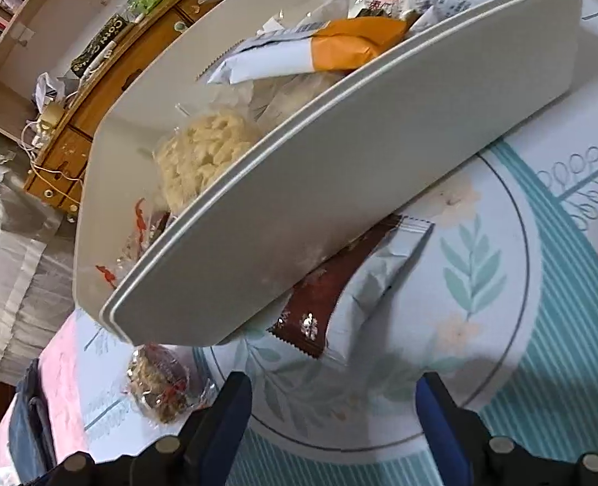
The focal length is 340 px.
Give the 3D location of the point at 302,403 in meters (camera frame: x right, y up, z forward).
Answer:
(0.001, -0.080, 0.156)

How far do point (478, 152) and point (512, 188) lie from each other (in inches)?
1.15

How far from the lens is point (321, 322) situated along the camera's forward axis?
0.480 feet

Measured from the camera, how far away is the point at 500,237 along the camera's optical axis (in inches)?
5.41

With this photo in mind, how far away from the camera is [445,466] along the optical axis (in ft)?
0.235

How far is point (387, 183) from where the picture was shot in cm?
14.9

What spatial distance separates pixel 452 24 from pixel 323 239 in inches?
4.39

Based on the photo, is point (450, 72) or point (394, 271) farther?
point (394, 271)

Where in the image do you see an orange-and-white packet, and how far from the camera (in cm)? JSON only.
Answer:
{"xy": [332, 48], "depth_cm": 14.9}

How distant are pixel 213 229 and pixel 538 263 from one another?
0.139 meters

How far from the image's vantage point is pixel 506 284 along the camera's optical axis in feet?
0.420

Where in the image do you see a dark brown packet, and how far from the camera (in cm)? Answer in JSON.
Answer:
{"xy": [332, 290], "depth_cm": 15.1}

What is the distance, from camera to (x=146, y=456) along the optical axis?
6.7cm

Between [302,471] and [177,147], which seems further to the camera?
[177,147]

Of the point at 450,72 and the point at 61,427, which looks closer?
the point at 450,72

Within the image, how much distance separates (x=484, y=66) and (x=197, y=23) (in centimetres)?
25.6

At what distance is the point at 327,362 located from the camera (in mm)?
159

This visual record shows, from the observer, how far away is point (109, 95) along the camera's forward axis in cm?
87.3

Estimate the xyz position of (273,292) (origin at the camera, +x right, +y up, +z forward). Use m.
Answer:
(-0.014, -0.026, 0.178)
